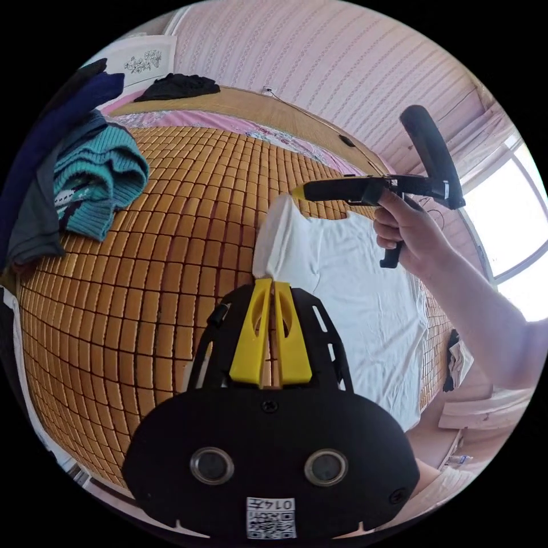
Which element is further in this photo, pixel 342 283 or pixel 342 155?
pixel 342 155

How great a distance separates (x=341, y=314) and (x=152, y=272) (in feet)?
0.919

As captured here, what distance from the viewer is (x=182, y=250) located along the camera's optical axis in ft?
0.596

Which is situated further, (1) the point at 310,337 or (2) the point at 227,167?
(2) the point at 227,167

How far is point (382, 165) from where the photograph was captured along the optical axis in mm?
930

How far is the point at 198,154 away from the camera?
24.8 cm

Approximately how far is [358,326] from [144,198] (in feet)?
1.361

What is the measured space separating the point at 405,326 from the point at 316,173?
468 mm

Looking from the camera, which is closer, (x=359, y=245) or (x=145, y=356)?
(x=145, y=356)

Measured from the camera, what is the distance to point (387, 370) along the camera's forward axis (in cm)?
24.9

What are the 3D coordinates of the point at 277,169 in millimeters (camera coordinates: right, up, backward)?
(2, 258, -326)

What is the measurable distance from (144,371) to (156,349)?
1.19 inches

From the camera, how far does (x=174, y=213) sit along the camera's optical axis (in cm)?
19.2

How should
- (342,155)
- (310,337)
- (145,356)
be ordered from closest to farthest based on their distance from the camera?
(310,337) < (145,356) < (342,155)

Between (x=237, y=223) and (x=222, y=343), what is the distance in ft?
0.647

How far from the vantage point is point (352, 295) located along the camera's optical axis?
27.4cm

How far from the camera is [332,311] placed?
24.5 cm

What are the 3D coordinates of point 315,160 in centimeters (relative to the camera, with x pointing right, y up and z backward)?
(12.6, 38.6, -42.5)

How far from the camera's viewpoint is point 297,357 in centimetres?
6.7

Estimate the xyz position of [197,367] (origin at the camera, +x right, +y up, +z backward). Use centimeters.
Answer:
(-3.6, -4.0, -6.1)

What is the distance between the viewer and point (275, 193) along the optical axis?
28.8cm

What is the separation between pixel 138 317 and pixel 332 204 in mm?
424

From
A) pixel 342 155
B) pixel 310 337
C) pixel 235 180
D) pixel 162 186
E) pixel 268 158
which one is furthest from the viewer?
pixel 342 155
